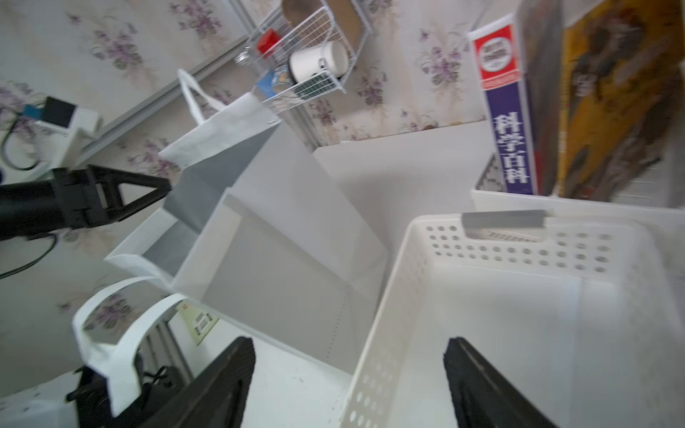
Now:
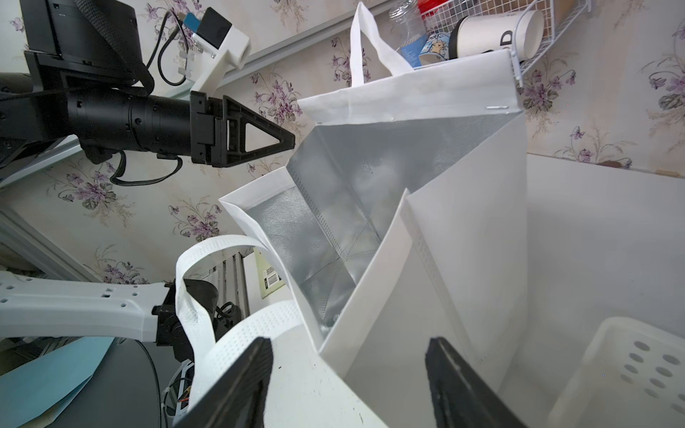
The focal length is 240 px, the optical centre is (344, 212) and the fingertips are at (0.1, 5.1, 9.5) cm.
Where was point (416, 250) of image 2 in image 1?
[248, 221]
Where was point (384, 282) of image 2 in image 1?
[220, 241]
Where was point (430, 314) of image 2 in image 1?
[288, 262]
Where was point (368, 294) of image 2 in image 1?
[206, 249]
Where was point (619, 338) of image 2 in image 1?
[419, 230]
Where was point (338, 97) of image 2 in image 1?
[185, 142]
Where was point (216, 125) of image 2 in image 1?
[86, 191]
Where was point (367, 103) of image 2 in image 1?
[207, 140]
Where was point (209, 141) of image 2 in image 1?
[83, 206]
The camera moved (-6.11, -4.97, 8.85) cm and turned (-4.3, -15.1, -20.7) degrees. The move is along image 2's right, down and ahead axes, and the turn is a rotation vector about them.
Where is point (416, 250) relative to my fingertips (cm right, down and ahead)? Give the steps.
Same point in image 1: (248, 221)
Lens distortion: small
With the camera's turn undone = (248, 221) rotated by (4.3, 15.1, 20.7) degrees = (320, 182)
Disparity in x = 320 - 416 = -96 px
Pixels from centre = 320 - 344 = -24 px
Depth = (focal length * move right - pixels from centre * move ahead) / disparity = (240 * (-6.11) - (-24) * 8.85) / (-96) = (-1466.4 - (-212.4)) / (-96) = -1254 / (-96) = 13.1 cm
Right of the camera = (x - centre x) * depth / focal length = (416 - 344) * 13.1 / 240 = 3.9 cm
Down from the camera = (y - centre y) * depth / focal length = (250 - 212) * 13.1 / 240 = 2.1 cm
From the fingertips = (right, down, depth) - fingertips = (3.9, 2.1, 13.1) - (0.1, 5.1, 9.5) = (3.8, -3.0, 3.6) cm
Is that point where the fingertips would close? no
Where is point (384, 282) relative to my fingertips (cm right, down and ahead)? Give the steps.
Same point in image 1: (220, 241)
Lens distortion: small
With the camera's turn undone = (220, 241) rotated by (4.3, 15.1, 20.7) degrees = (292, 191)
Disparity in x = 292 - 384 = -92 px
Pixels from centre = 292 - 344 = -52 px
Depth = (focal length * move right - pixels from centre * move ahead) / disparity = (240 * (-6.11) - (-52) * 8.85) / (-92) = (-1466.4 - (-460.2)) / (-92) = -1006.2 / (-92) = 10.9 cm
Right of the camera: about 1.8 cm
Down from the camera: about 3.0 cm
From the fingertips = (right, down, depth) - fingertips = (1.8, 3.0, 10.9) - (0.1, 5.1, 9.5) = (1.7, -2.1, 1.4) cm
Is that point where the fingertips would close? no
